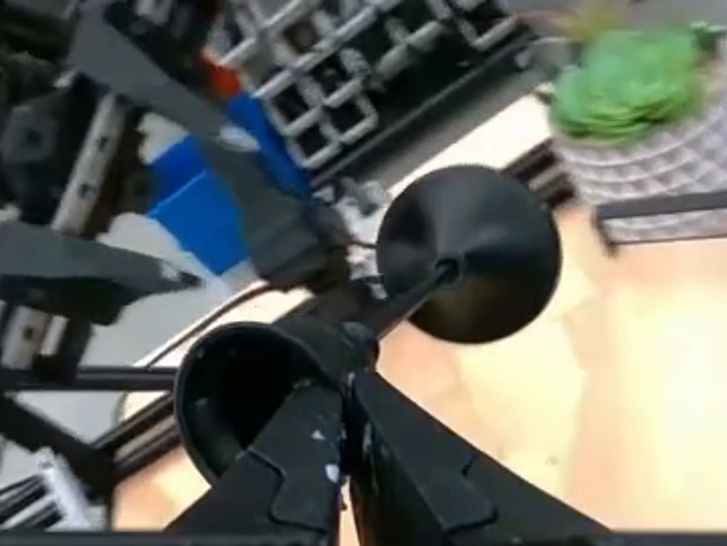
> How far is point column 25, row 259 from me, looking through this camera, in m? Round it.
0.22 m, roughly.
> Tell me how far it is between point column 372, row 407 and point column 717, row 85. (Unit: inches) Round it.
The distance is about 18 in.
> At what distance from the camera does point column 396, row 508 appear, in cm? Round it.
7 cm from the camera.
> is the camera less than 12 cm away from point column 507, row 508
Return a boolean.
True
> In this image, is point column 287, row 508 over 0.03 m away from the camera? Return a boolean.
True
